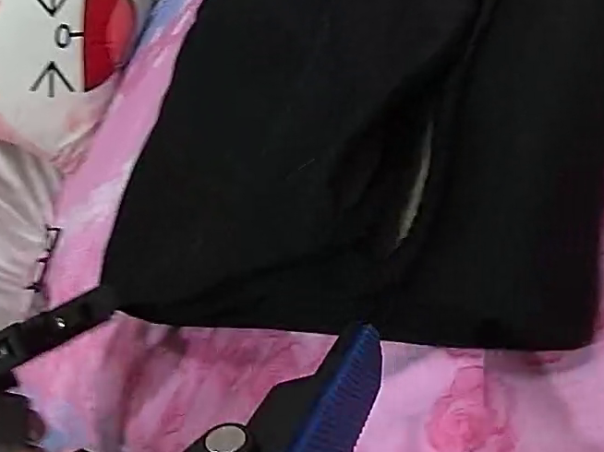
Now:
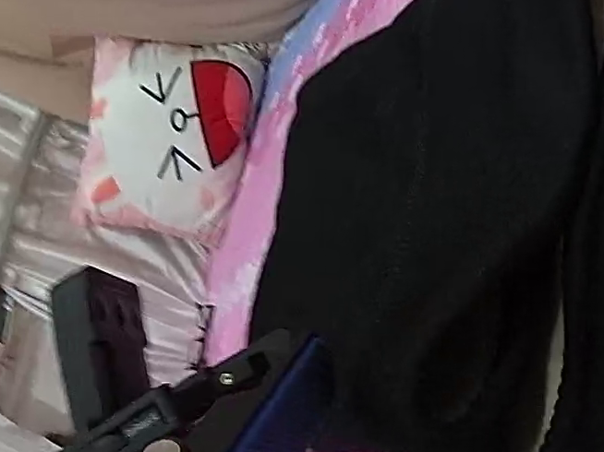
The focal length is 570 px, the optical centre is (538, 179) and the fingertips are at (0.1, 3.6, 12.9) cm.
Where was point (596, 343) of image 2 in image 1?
[453, 178]
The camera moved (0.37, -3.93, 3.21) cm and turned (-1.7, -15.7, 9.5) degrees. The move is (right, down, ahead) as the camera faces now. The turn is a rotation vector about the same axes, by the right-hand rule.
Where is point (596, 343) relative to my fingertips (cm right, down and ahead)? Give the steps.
Same point in image 1: (453, 178)
Lens distortion: small
Without the rotation = (453, 178) rotated by (1.7, 15.7, -9.5) degrees = (609, 162)
Shift in y = 162 - 343 = -181 px
Pixels from centre = 162 - 179 = -17 px
Depth = (focal length * move down - pixels from centre * move ahead) / shift = (570 * (-3.93) - (-17) * 3.21) / (-181) = (-2240.1 - (-54.57)) / (-181) = -2185.53 / (-181) = 12.1 cm
Right of the camera = (x - centre x) * depth / focal length = (596 - 538) * 12.1 / 570 = 1.2 cm
Down from the camera = (y - centre y) * depth / focal length = (343 - 179) * 12.1 / 570 = 3.5 cm
From the fingertips = (right, down, depth) - fingertips = (1.2, 3.5, 12.1) - (0.1, 3.6, 12.9) = (1.1, -0.1, -0.8) cm
Between the fingers? yes
